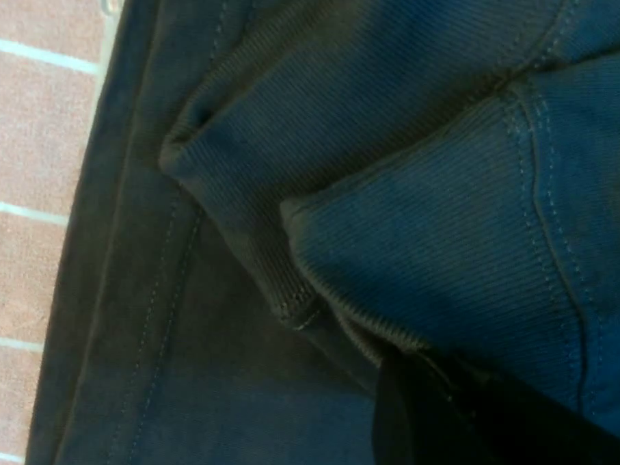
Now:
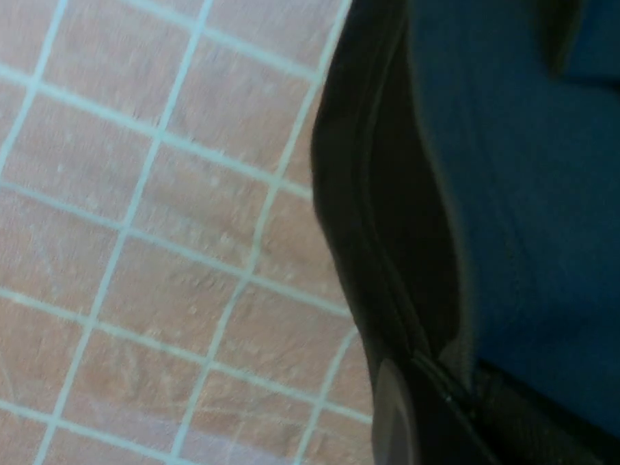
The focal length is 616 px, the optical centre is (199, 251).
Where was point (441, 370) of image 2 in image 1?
on the gripper
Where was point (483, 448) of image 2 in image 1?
on the gripper
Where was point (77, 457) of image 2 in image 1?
out of view
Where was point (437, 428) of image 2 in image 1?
on the gripper
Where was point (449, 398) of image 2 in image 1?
on the gripper
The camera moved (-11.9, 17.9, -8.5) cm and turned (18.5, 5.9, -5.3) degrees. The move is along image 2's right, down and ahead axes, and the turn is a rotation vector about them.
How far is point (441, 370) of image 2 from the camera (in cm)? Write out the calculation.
Same point in image 1: it moves with the camera, so can't triangulate
Depth ≈ 10.8 cm
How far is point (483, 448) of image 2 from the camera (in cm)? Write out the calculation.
Same point in image 1: it moves with the camera, so can't triangulate
Depth ≈ 8.8 cm
